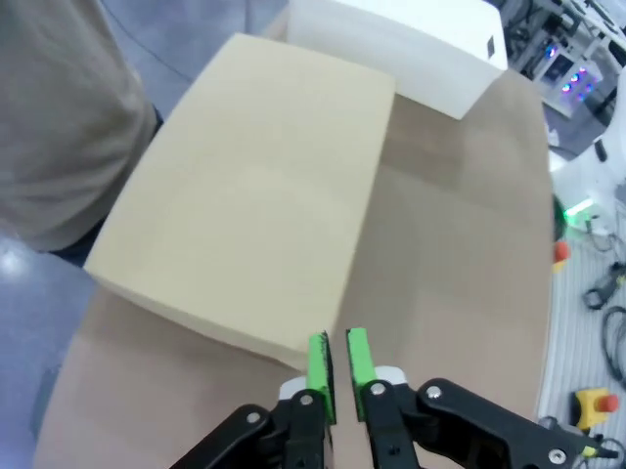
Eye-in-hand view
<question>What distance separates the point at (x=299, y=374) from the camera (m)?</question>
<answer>0.38 m.</answer>
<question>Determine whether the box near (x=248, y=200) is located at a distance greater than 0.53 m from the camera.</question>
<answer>No.</answer>
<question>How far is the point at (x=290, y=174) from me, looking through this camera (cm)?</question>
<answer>33 cm.</answer>
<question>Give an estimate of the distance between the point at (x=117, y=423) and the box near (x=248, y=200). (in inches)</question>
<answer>11 in.</answer>
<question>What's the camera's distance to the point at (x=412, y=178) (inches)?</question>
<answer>20 in.</answer>
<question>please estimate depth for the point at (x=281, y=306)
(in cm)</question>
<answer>28 cm.</answer>
